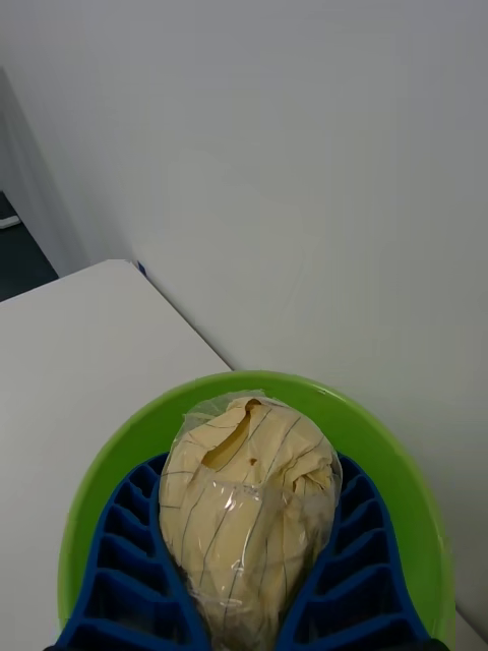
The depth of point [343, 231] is 10 inches.
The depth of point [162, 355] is 21 inches.
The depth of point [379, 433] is 8 inches.
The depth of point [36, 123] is 34 inches.
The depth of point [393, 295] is 10 inches.
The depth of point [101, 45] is 17 inches.
